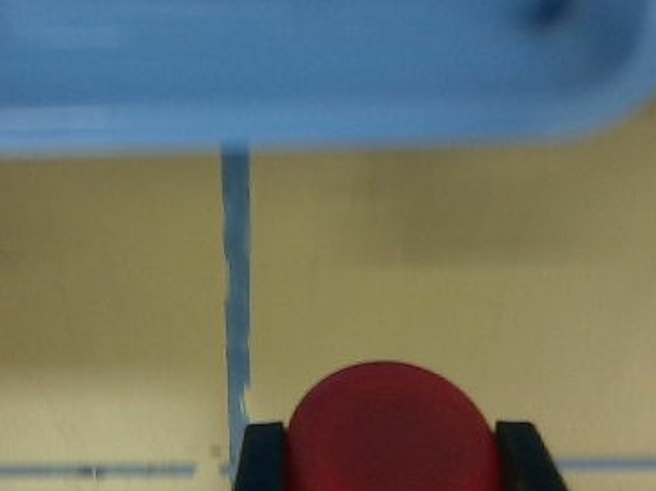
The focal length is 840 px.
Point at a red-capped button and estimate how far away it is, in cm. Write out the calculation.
Position in the image: (393, 457)
Endpoints: (288, 471), (499, 471)
Size in the image = 499 - 288 = 211 px
Physical size: about 3.5 cm
Depth = focal length * physical size / size in the image = 840 * 3.5 / 211 = 13.9 cm
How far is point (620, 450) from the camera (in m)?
0.417
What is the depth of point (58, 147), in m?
0.254
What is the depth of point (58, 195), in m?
0.304
